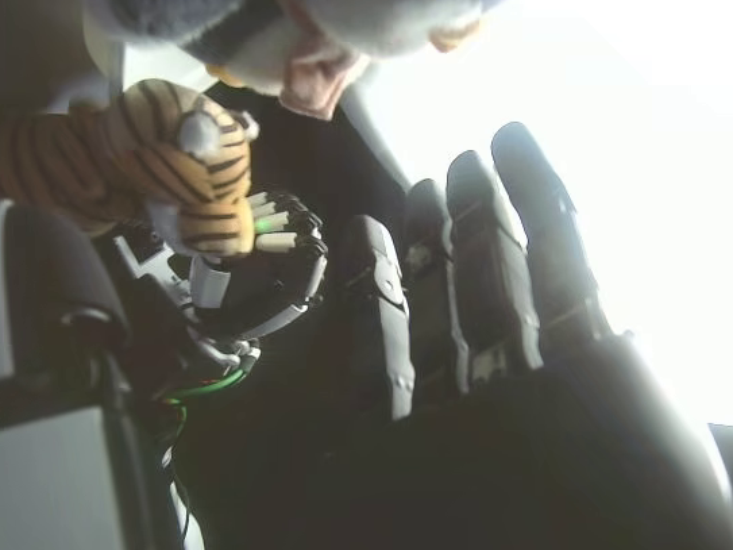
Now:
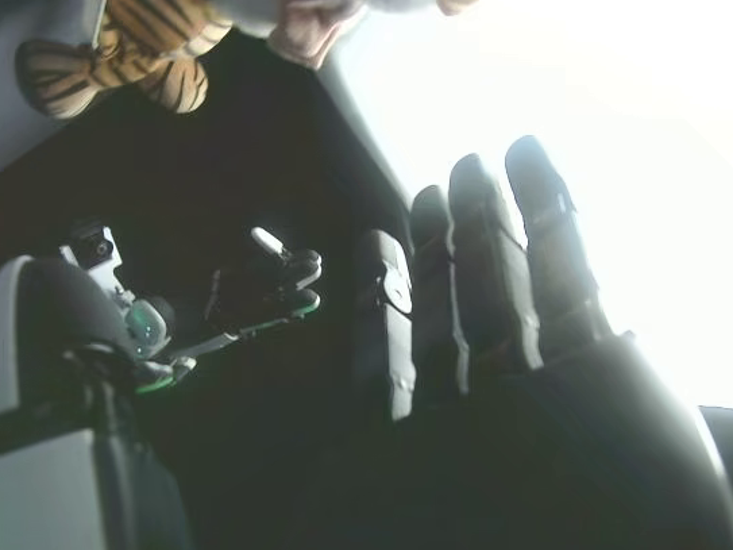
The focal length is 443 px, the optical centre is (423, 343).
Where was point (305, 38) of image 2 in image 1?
[311, 92]
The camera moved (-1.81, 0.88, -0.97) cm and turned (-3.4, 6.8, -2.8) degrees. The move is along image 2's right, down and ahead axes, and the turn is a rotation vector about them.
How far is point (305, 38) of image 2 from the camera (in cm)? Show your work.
Same point in image 1: (311, 92)
Lens distortion: small
Corrected for the turn = (311, 92) rotated by (3.4, -6.8, 2.8) degrees = (262, 39)
Parallax in x = 262 - 305 = -43 px
Pixels from centre = 262 - 423 = -161 px
Depth = (focal length * move right - pixels from centre * move ahead) / parallax = (443 * (-1.81) - (-161) * (-0.97)) / (-43) = (-801.83 - 156.17) / (-43) = -958 / (-43) = 22.3 cm
